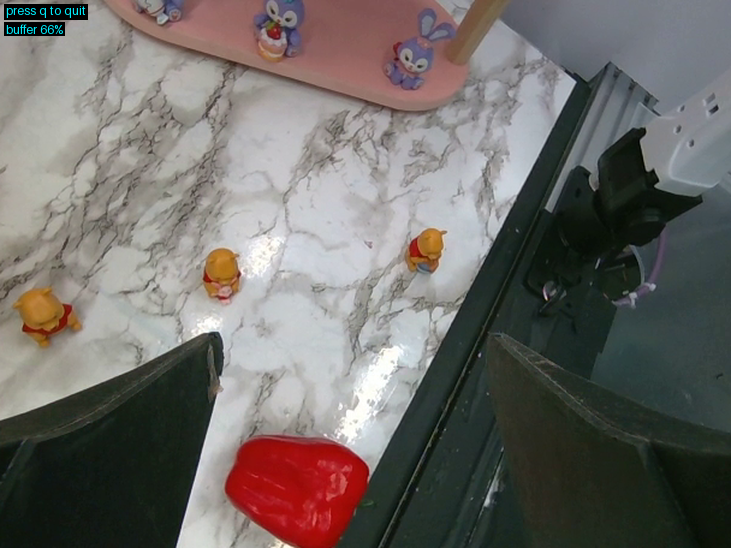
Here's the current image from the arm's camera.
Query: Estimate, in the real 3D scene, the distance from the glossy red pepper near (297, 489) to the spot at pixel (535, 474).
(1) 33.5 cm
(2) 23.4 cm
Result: 2
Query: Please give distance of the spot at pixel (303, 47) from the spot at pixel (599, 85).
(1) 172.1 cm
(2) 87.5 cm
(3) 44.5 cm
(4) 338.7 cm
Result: 3
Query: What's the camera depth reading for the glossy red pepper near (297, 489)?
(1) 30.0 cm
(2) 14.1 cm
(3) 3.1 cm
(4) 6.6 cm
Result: 1
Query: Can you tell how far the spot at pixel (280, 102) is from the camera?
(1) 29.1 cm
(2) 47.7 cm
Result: 2
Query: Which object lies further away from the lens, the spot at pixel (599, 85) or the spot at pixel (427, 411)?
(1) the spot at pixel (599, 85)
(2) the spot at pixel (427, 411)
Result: 1
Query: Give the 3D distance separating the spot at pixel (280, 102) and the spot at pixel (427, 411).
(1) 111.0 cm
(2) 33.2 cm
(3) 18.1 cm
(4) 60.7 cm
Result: 2
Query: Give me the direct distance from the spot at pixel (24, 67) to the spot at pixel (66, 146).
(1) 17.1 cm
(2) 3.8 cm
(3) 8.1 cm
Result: 3
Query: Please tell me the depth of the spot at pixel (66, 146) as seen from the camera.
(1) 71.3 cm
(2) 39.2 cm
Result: 2
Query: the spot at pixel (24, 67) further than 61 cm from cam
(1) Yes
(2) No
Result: 2
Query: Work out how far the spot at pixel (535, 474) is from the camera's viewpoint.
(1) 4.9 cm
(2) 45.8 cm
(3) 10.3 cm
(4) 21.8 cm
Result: 3
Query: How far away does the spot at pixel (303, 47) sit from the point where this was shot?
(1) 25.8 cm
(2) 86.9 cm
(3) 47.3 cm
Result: 3
